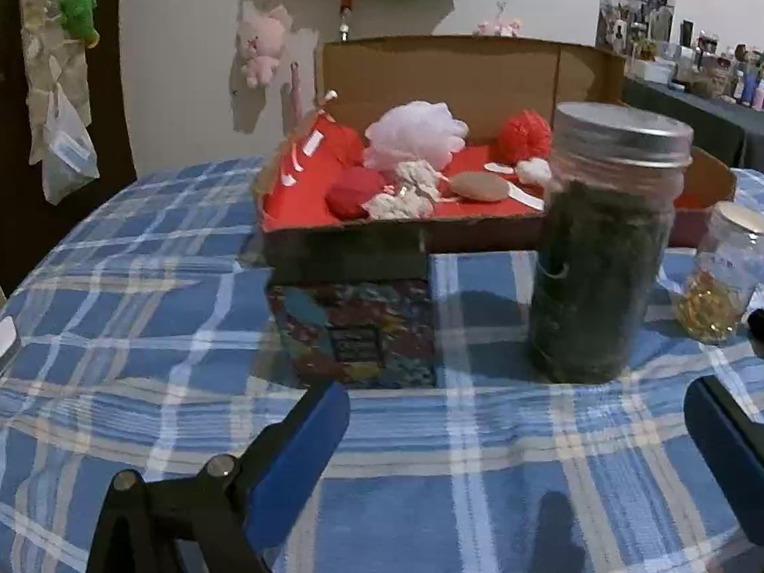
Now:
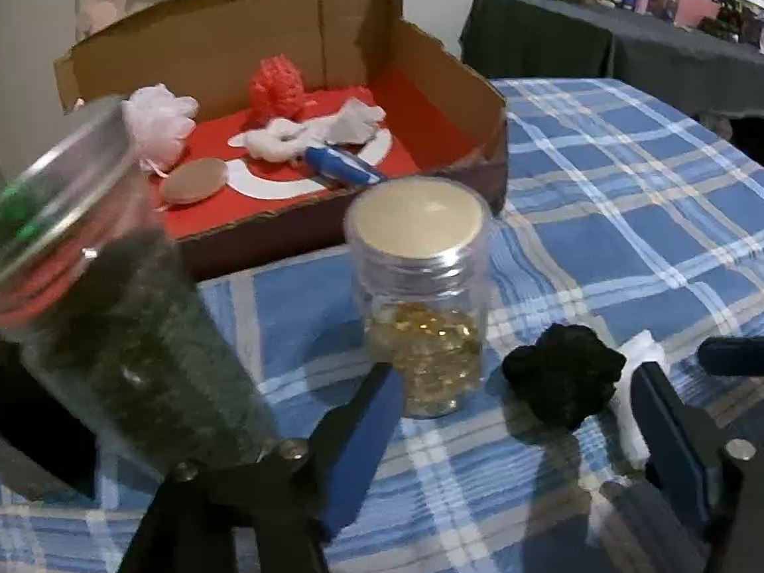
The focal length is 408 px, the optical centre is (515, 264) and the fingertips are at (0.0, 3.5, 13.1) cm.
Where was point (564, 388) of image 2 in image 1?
out of view
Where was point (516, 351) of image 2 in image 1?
[755, 312]
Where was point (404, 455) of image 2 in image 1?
[706, 359]
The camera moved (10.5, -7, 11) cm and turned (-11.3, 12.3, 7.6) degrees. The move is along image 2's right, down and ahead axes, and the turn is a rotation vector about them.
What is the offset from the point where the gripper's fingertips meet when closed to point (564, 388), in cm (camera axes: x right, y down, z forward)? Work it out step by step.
In image 1: out of view, so can't triangulate
Estimated depth ≈ 13.0 cm
Right of the camera ≈ 1.6 cm
Down from the camera ≈ 4.1 cm
From the fingertips = (right, down, depth) - fingertips = (1.6, 4.1, 13.0) - (0.0, 3.5, 13.1) = (1.6, 0.6, -0.1) cm
If I closed now, would that point be between the fingertips? yes
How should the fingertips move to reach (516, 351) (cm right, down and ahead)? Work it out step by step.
In image 1: (755, 312)
Lens distortion: large, but it has little effect on this depth
Corrected for the turn = (755, 312) rotated by (11.3, -12.3, -7.6) degrees = (648, 207)
Shift in y = 207 - 351 = -144 px
Pixels from centre = 207 - 264 = -57 px
Depth = (focal length * move down - pixels from centre * move ahead) / shift = (408 * (-7) - (-57) * 11) / (-144) = (-2856 - (-627)) / (-144) = -2229 / (-144) = 15.5 cm
Right of the camera = (x - centre x) * depth / focal length = (516 - 515) * 15.5 / 408 = 0.0 cm
Down from the camera = (y - centre y) * depth / focal length = (351 - 264) * 15.5 / 408 = 3.3 cm
From the fingertips = (right, down, depth) - fingertips = (0.0, 3.3, 15.5) - (0.0, 3.5, 13.1) = (0.0, -0.2, 2.4) cm
If I closed now, would that point be between the fingertips? no
